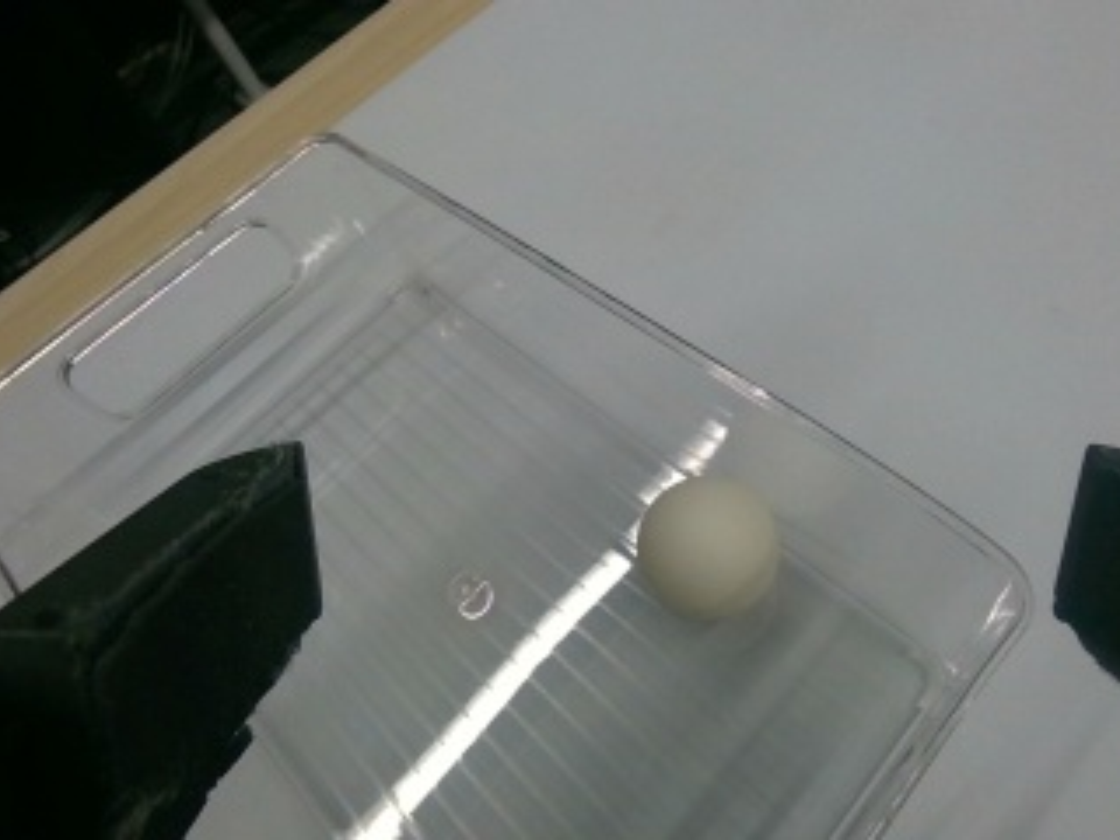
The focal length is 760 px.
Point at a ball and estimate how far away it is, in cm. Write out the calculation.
Location: (708, 547)
Endpoints: (660, 497), (762, 599)
Size in pixels = sqrt((762 - 660)^2 + (599 - 497)^2) = 144 px
True size ≈ 4.1 cm
Depth = focal length * true size / size in pixels = 760 * 4.1 / 144 = 21.6 cm
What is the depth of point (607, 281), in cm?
31.3
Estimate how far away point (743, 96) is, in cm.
35.4
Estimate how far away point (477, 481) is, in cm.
27.5
